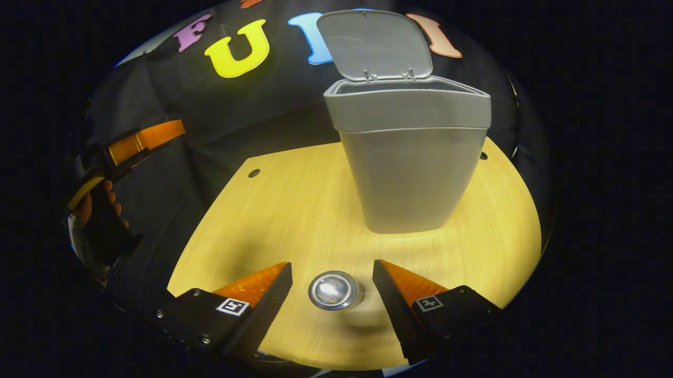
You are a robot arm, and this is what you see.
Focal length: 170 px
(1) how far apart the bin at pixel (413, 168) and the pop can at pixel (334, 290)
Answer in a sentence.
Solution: The straight-line distance between the bin at pixel (413, 168) and the pop can at pixel (334, 290) is 7.2 in.
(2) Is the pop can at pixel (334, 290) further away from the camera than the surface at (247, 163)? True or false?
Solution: False.
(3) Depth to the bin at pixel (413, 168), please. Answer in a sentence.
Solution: The bin at pixel (413, 168) lies at roughly 7.0 in from the camera.
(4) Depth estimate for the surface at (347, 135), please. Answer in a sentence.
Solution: From the viewpoint of this photo, the surface at (347, 135) is 6.5 in away.
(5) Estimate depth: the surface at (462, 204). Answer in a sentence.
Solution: From where the picture was taken, the surface at (462, 204) is about 12.1 in away.
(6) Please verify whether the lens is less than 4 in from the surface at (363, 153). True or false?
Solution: False.
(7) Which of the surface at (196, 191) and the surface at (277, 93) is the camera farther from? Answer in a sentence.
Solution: In terms of distance to the camera, between the surface at (196, 191) and the surface at (277, 93) the larger belongs to the surface at (196, 191).
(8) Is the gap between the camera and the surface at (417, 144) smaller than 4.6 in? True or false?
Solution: False.
